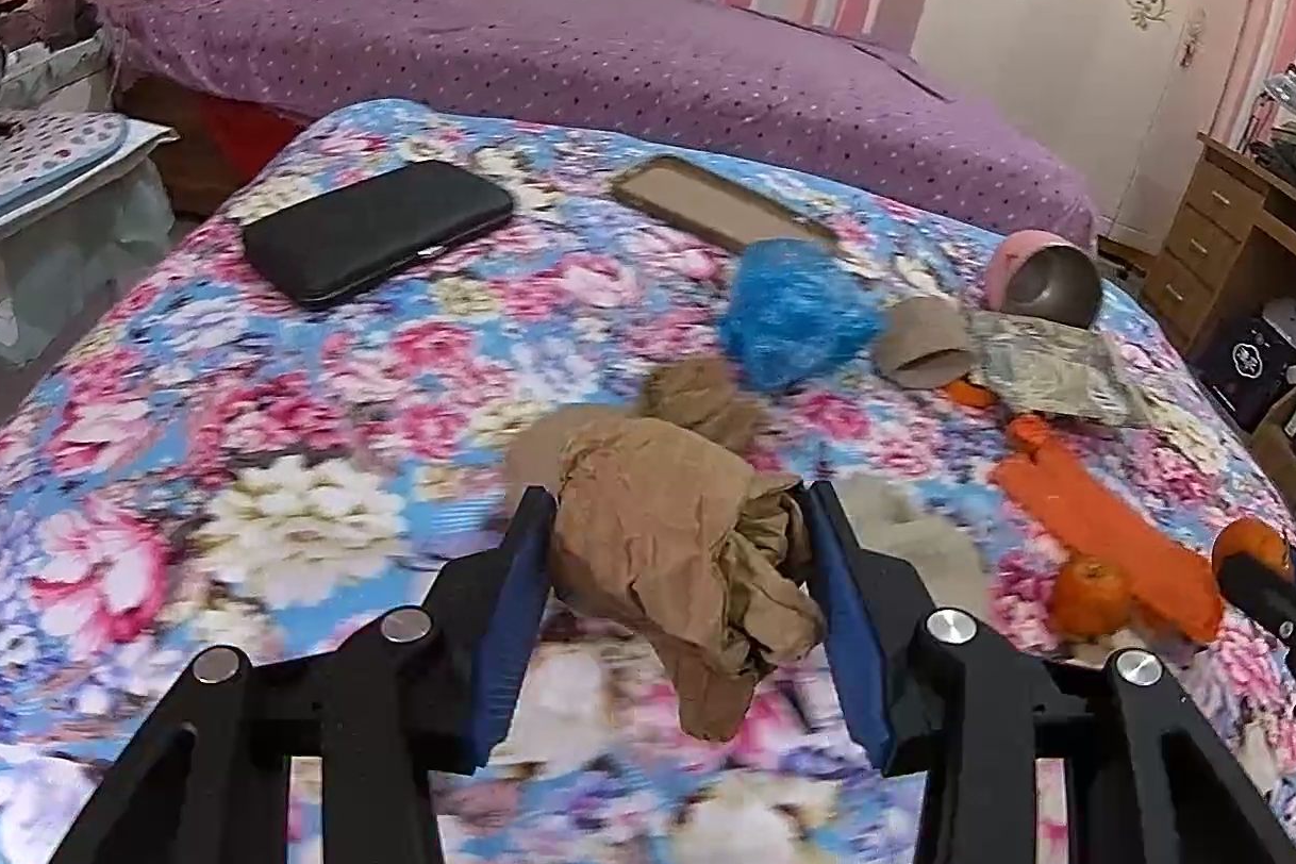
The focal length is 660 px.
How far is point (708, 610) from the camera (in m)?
0.093
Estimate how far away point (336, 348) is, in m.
0.250
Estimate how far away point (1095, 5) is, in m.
1.954
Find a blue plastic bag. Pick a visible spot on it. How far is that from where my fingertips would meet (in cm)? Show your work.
Where the fingertips would meet: pixel (673, 513), depth ≈ 13.1 cm
Blue plastic bag: pixel (796, 319), depth ≈ 26.1 cm
Forward = object depth - fingertip depth = 26.1 - 13.1 = 13.0 cm
Right of the fingertips ≈ 4.9 cm
Down from the fingertips ≈ -4.4 cm
Total distance = √(forward² + right² + down²) = √(13.0² + 4.9² + (-4.4)²) = 14.6 cm
